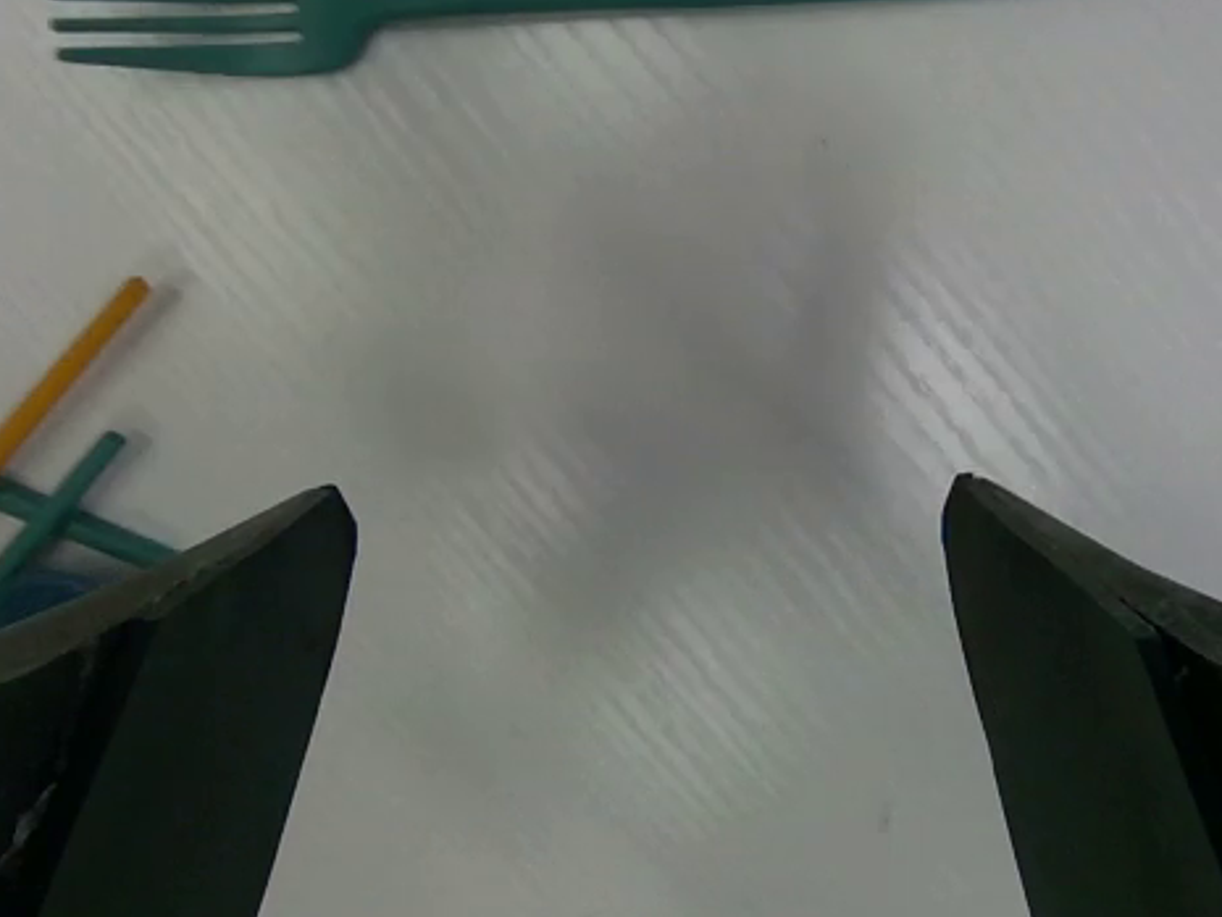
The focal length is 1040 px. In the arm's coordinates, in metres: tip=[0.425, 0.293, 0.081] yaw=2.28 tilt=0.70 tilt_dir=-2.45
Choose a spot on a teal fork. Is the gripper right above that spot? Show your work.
Teal fork: at (306, 19)
Where the gripper would land: (652, 427)
Gap right in the image: about -0.058 m
Gap up in the image: about 0.074 m
Image right, in the arm's axes = (cos(yaw), sin(yaw)) = (cos(2.28), sin(2.28)) = (-0.651, 0.759)
Image up, in the arm's axes = (-sin(yaw), cos(yaw)) = (-0.759, -0.651)
Move = gap right * image right + gap up * image up = -0.058 * (-0.651, 0.759) + 0.074 * (-0.759, -0.651) = (-0.018, -0.092) m
Target = tip + move = (0.425, 0.293) + (-0.018, -0.092) = (0.407, 0.201) m
Distance to move = sqrt((-0.018)^2 + (-0.092)^2) = 0.094 m
Lined up (within 0.02 m)? 0.094 >= 0.02, so no
